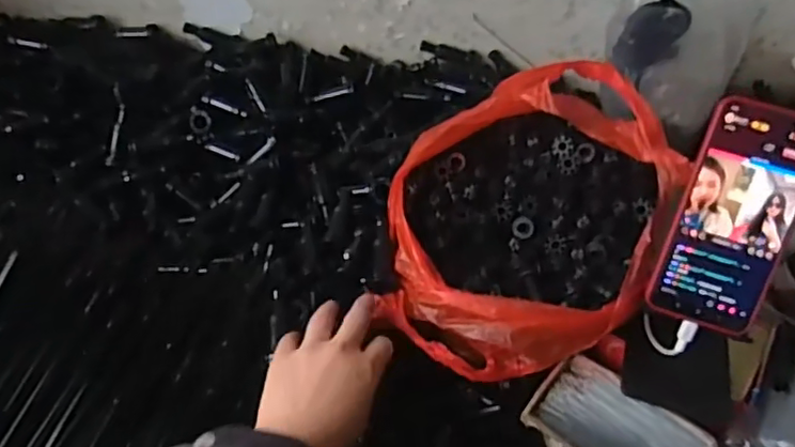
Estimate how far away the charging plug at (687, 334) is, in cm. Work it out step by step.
Edge pixels: (693, 322), (679, 352)
Physical span ~ 2.5 cm
Span in the image = sqrt((693 - 679)**2 + (352 - 322)**2) = 33 px
Focal length ~ 640 px
Distance = focal length * physical span / span in the image = 640 * 2.5 / 33 = 48.5 cm
